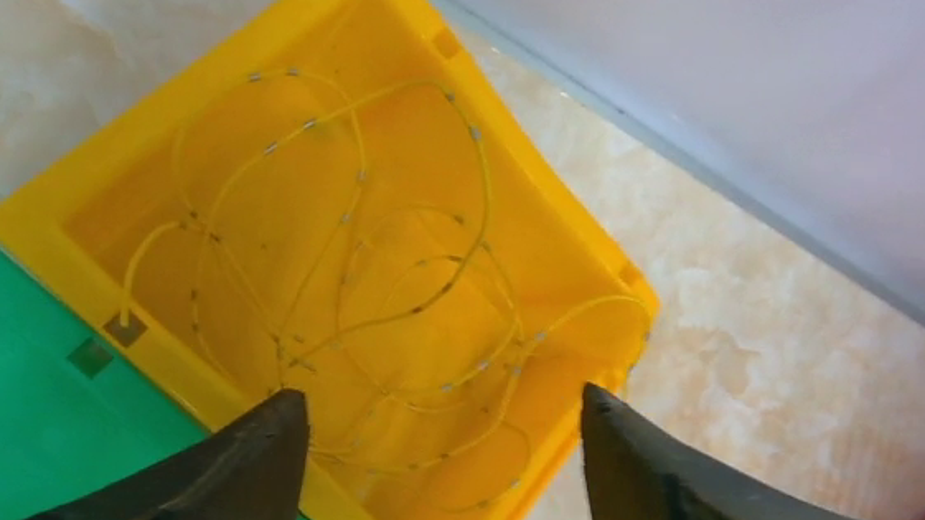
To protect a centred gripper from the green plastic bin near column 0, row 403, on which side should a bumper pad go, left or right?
left

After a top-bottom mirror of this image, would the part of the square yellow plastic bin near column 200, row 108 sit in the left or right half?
left

